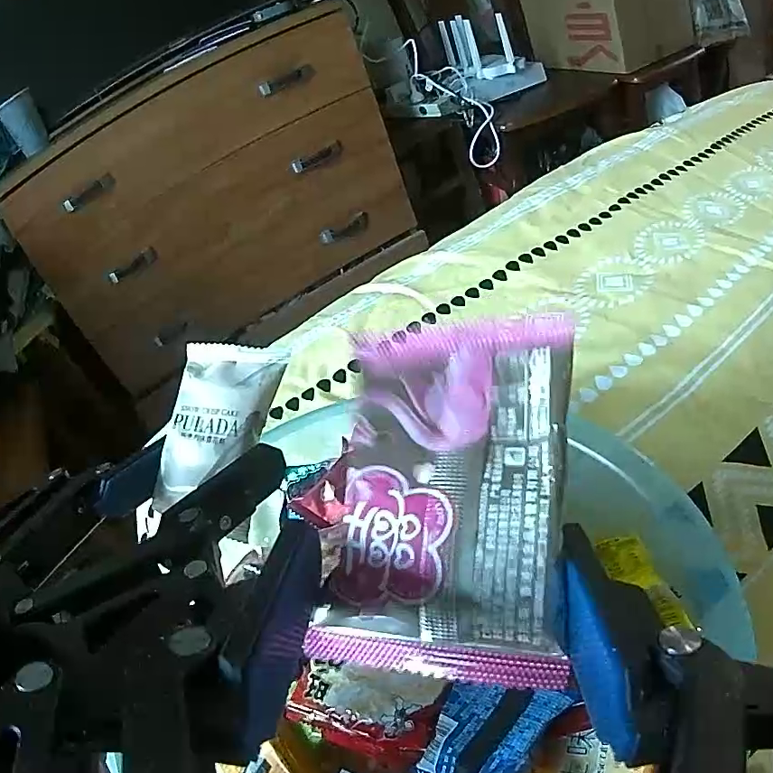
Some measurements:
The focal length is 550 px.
If the image's left-right axis were reversed, which side of the blue snack packet seen at (488,728) would the wooden dresser seen at (232,194) be on: right or left?
Right.
Would the lens need a longer focus distance for the pink packet seen at (442,585) than for the wooden dresser seen at (232,194)?
No.
If the camera's near clipping plane were pushed steadily outward, which of the blue snack packet seen at (488,728) or the wooden dresser seen at (232,194) would get clipped first?
The blue snack packet.
If the gripper ignored the item closer to the image's top edge, which of the blue snack packet seen at (488,728) or the pink packet seen at (442,585) would it pick?
The blue snack packet.
Is it true or false that the blue snack packet seen at (488,728) lies on the side of the wooden dresser seen at (232,194) opposite the right?
False.
